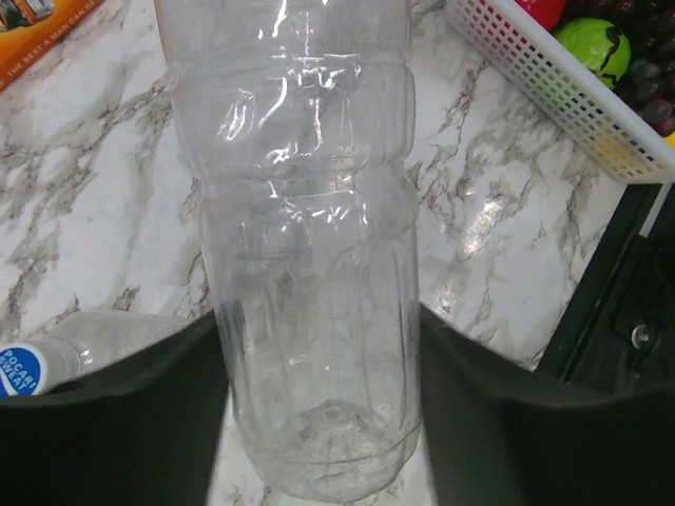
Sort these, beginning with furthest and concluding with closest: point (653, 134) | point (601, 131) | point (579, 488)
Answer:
point (601, 131) → point (653, 134) → point (579, 488)

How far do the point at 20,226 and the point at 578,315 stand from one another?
564mm

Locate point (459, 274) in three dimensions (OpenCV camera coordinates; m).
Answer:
(0.121, 0.017, 0.420)

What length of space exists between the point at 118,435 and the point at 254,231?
2.72 inches

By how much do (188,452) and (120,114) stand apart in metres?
0.41

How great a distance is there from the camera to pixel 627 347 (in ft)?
1.39

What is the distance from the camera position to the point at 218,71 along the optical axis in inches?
4.63

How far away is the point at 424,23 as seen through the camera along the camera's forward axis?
45.5 cm

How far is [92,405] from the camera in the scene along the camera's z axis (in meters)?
0.06

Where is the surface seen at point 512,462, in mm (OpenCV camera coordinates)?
(25, 30, 61)

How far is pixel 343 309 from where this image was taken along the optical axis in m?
0.13

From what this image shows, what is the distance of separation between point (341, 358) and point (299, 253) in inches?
1.51

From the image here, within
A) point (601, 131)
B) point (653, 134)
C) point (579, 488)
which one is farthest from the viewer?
point (601, 131)

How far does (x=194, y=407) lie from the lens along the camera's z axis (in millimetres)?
103

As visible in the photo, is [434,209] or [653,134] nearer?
[653,134]

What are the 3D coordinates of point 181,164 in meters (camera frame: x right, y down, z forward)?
(-0.158, -0.093, 0.411)

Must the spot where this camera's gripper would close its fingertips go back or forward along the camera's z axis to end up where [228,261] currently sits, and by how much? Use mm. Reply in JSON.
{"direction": "back", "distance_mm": 18}

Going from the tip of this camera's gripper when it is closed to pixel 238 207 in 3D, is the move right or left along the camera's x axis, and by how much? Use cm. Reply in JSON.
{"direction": "left", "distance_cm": 2.5}

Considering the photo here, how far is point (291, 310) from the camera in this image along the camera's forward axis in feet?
0.43

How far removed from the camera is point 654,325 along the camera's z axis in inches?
16.59

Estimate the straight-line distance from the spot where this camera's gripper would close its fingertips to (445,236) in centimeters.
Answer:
30.1

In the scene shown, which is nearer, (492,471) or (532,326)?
(492,471)

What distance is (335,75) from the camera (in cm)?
11.8

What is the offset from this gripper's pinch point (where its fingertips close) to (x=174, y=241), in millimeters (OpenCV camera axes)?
(-155, -34, 252)

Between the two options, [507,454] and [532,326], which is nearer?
[507,454]

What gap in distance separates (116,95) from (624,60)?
491mm

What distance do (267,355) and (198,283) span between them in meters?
0.29
